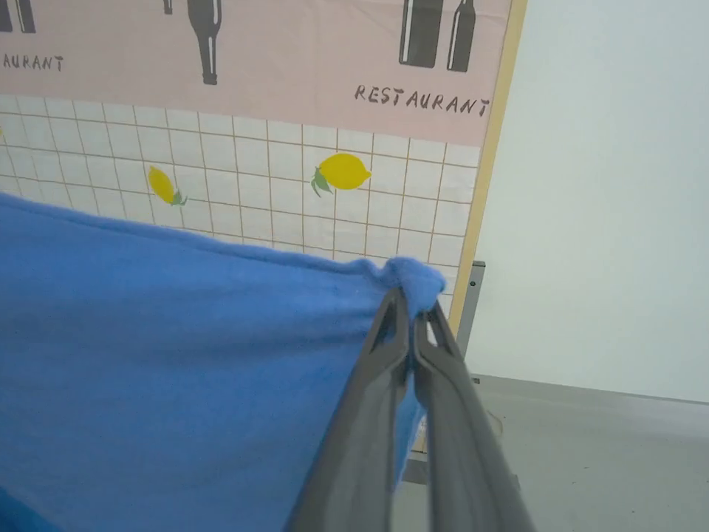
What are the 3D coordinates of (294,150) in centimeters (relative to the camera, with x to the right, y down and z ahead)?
(-8.2, -16.2, 52.2)

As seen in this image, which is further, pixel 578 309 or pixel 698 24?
pixel 578 309

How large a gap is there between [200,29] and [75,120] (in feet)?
0.812

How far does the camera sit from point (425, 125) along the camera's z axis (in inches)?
18.56

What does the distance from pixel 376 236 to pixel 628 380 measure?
2.308 ft

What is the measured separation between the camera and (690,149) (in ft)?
1.812

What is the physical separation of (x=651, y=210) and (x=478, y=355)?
0.453 metres

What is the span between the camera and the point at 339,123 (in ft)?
1.621

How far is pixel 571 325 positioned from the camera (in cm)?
73.6

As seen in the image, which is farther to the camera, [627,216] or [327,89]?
[627,216]

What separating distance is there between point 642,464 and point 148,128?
1123mm

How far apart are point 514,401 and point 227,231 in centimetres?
73.0

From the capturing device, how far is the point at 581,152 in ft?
1.945

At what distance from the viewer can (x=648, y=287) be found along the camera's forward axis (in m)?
0.666

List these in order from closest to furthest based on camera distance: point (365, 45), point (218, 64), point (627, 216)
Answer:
point (365, 45), point (218, 64), point (627, 216)

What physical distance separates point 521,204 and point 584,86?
0.216 meters

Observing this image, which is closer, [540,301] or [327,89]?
[327,89]

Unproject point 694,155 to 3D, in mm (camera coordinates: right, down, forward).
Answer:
(587, -192, 555)

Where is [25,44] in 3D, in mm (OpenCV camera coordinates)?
(-460, -310, 537)

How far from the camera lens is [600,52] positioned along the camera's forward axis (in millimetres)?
528

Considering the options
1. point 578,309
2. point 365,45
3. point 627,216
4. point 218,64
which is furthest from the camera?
point 578,309

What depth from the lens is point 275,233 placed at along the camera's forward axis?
1.916 ft

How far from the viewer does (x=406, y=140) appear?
0.484 meters
